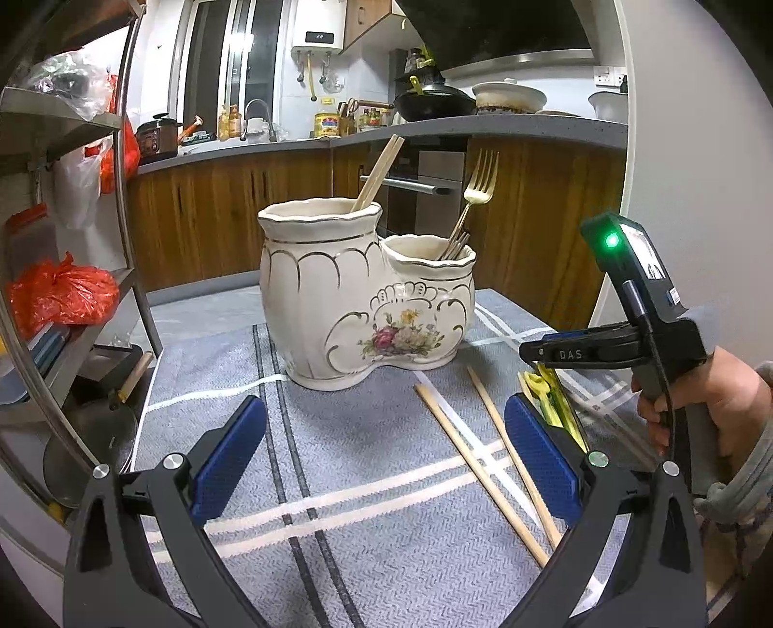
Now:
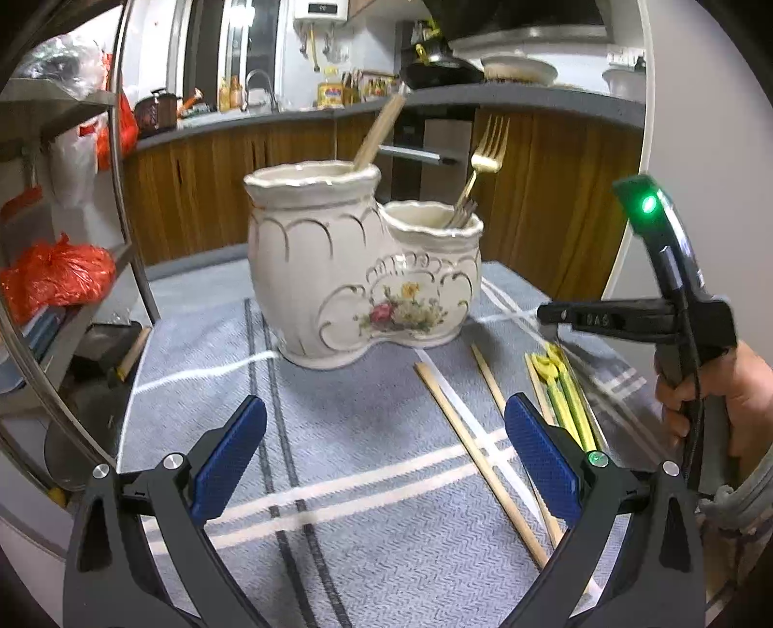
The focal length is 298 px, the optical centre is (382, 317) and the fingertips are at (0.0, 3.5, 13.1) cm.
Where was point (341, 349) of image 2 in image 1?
[347, 372]
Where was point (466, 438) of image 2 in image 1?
[465, 450]
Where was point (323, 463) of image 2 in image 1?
[332, 475]
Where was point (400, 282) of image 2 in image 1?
[400, 309]
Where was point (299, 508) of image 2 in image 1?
[311, 516]
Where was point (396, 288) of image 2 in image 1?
[396, 315]
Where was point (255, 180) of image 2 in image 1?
[267, 214]
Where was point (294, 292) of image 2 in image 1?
[304, 318]
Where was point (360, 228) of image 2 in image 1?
[364, 260]
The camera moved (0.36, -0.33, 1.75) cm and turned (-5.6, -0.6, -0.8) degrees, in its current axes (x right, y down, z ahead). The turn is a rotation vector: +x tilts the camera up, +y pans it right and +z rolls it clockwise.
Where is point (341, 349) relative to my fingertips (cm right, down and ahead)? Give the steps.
In image 1: (347, 372)
Lens distortion: small
Corrected for the turn = (347, 372) rotated by (5.6, 0.6, 0.8) degrees = (350, 342)
Disparity in x = 350 − 341 = 9 px, too small to triangulate
Depth ≈ 20.1 cm
Right of the camera = (x − centre x) × depth ÷ focal length = (341 − 382) × 20.1 ÷ 298 = -2.8 cm
Down from the camera = (y − centre y) × depth ÷ focal length = (349 − 317) × 20.1 ÷ 298 = 2.2 cm
From the fingertips = (right, down, depth) − fingertips = (-2.8, 2.2, 20.1) − (0.0, 3.5, 13.1) = (-2.8, -1.3, 7.0) cm
Between the fingers? no
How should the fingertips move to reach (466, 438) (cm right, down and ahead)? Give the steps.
In image 1: (465, 450)
Lens distortion: too large to triangulate
Depth ≈ 16.5 cm
Right of the camera ≈ 5.1 cm
Down from the camera ≈ 7.3 cm
From the fingertips = (right, down, depth) − fingertips = (5.1, 7.3, 16.5) − (0.0, 3.5, 13.1) = (5.1, 3.8, 3.4) cm
Between the fingers? no
